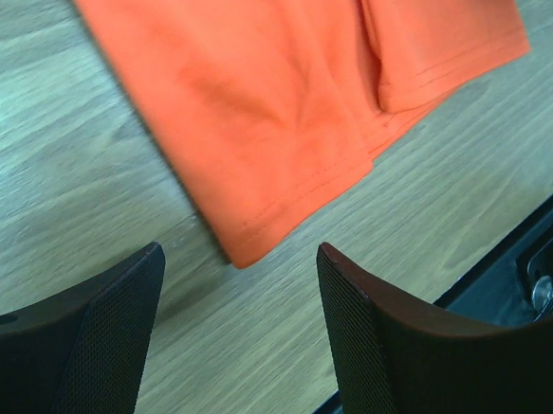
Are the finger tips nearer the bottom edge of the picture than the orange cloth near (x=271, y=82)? Yes.
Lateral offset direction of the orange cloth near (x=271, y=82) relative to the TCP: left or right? It's right for the orange cloth near (x=271, y=82).
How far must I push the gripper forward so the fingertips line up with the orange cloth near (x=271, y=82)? 0.071 m from the fingertips.
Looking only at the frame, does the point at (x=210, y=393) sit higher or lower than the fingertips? The point at (x=210, y=393) is lower in the frame.
